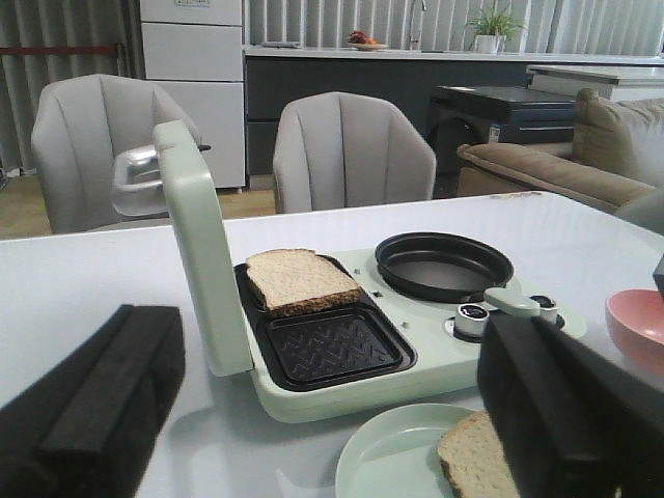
<question>How far does the spot at pixel column 151, row 431 lie from the point of view of this shot?</question>
<answer>I'd estimate 8.5 cm.</answer>
<question>Tell me the distance from the viewpoint to the spot at pixel column 404, row 291.</question>
<answer>I'd estimate 57.2 cm.</answer>
<question>the spot at pixel column 356, row 392 further than 70 cm from cam</question>
<answer>No.</answer>
<question>What is the distance between the camera and the spot at pixel column 454, row 276?</question>
<answer>That's 63.1 cm.</answer>
<question>Estimate how far from the lens the spot at pixel column 379, row 468 is.</question>
<answer>Estimated at 41.2 cm.</answer>
<question>Say the depth of the spot at pixel column 123, row 99.</question>
<answer>161.2 cm or so.</answer>
